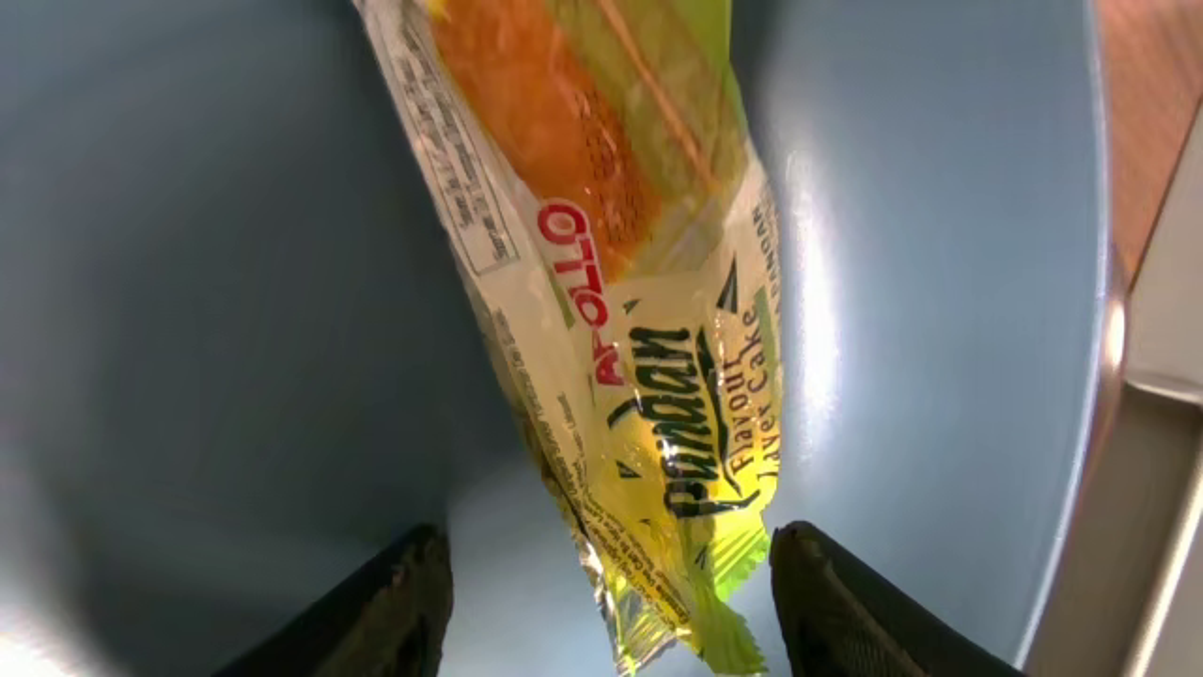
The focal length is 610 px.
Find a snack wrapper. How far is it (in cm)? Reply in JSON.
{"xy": [523, 162], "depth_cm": 7.9}
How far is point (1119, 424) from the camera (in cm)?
22.3
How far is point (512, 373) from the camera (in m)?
0.084
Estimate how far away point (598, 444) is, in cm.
9.1
